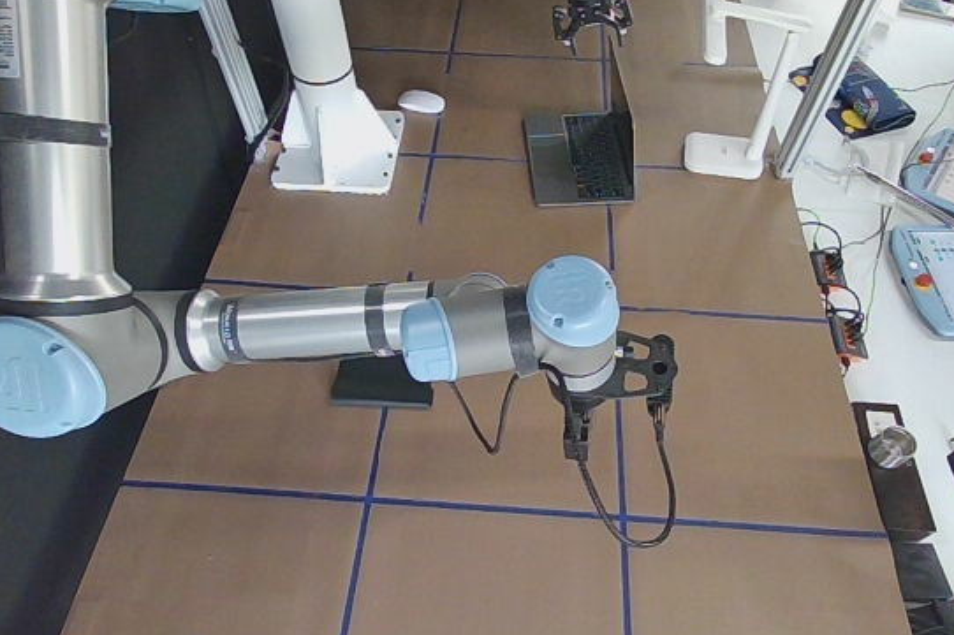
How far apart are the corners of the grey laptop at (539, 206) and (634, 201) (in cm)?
20.5
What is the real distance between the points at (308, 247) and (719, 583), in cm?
96.0
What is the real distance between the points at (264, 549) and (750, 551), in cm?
73.1
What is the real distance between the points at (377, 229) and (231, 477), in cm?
56.7
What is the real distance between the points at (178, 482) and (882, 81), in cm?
195.4
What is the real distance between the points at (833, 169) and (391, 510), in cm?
134.3
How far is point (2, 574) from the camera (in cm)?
92.1
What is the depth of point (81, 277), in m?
0.585
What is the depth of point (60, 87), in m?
0.551
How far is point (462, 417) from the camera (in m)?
1.108
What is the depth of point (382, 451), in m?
1.072
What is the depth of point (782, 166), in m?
1.425
